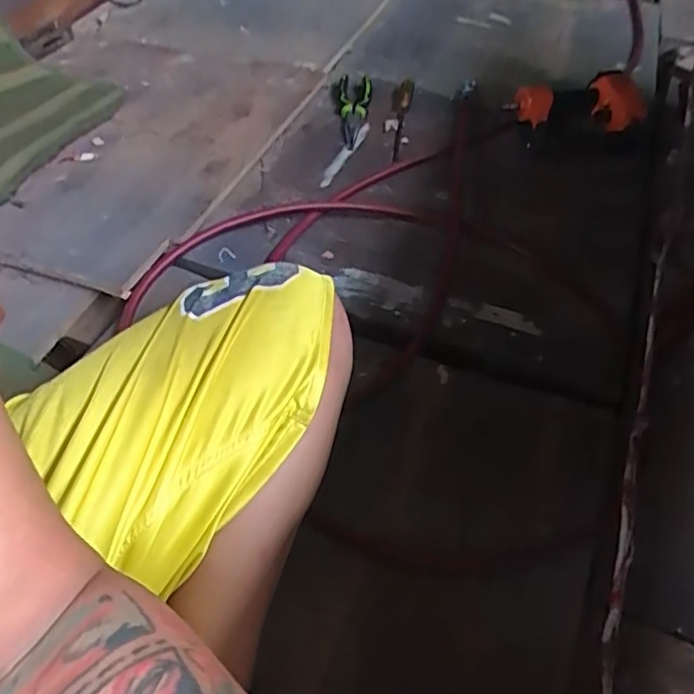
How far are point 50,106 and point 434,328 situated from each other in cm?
77.6

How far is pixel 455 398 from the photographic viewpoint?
27.95 inches

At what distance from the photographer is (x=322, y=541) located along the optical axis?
0.58 meters

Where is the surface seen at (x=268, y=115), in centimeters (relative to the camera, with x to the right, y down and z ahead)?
(-12.7, -37.8, 105.3)

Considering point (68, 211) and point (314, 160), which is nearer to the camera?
point (68, 211)

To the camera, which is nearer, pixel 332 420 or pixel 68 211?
pixel 332 420

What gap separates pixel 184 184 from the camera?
89.2 centimetres

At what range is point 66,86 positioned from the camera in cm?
113.3

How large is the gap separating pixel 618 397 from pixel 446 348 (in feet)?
0.63

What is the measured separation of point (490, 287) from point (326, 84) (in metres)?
0.48

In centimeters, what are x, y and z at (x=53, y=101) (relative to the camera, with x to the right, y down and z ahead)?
(-49.6, -41.5, 109.2)

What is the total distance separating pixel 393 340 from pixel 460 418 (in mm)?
120

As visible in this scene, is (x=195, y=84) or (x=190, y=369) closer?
(x=190, y=369)

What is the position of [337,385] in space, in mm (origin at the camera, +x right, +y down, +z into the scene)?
(-8, 33, 553)

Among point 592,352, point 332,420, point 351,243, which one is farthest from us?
point 351,243

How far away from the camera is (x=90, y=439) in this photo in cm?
45.5

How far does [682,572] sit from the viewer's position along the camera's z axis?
23.82 inches

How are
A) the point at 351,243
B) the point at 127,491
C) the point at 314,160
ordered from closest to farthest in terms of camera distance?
the point at 127,491
the point at 351,243
the point at 314,160

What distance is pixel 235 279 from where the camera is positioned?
540mm

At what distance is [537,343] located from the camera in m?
0.75

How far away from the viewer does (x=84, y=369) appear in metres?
0.49

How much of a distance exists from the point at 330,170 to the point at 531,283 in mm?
341

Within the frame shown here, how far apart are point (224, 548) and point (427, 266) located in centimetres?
48.4
